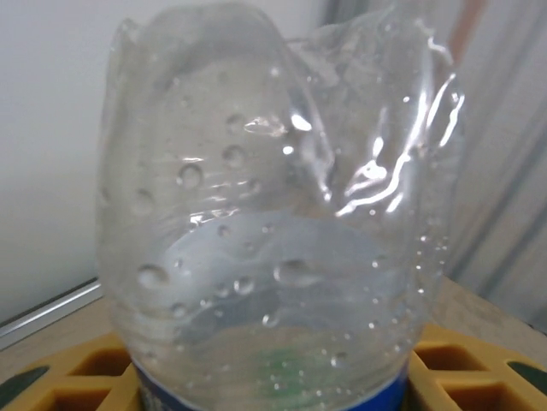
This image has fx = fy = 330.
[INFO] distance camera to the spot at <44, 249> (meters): 0.574
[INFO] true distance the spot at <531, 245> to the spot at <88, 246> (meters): 0.912
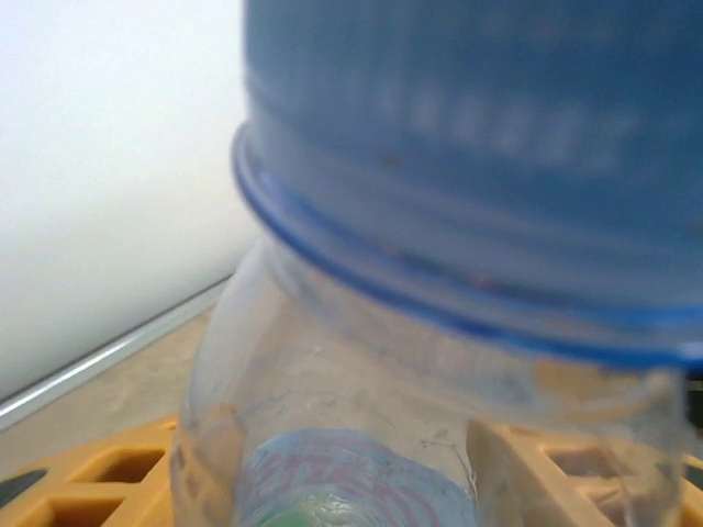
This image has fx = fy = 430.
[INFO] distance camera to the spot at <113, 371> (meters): 0.619
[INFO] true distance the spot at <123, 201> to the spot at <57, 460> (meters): 0.644
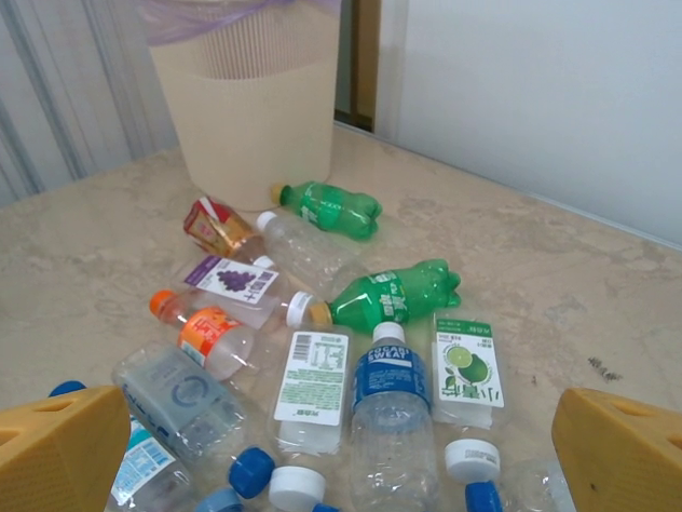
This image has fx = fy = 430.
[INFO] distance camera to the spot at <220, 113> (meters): 0.540
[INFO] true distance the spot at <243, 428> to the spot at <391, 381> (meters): 0.125
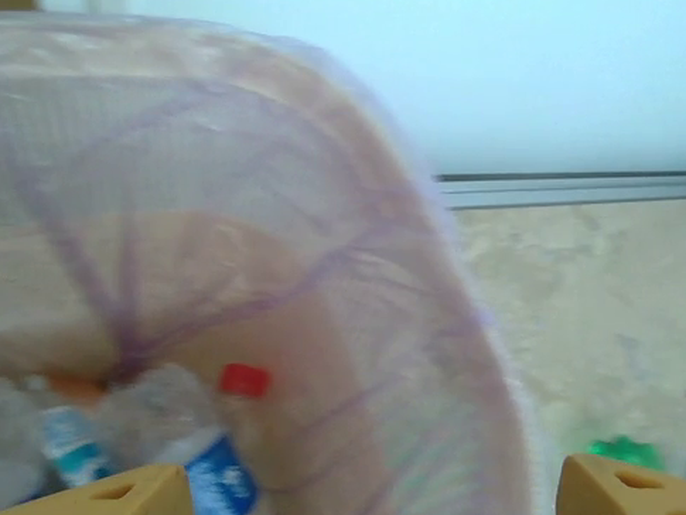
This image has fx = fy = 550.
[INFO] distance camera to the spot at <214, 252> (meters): 0.323
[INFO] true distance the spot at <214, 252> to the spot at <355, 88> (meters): 0.141
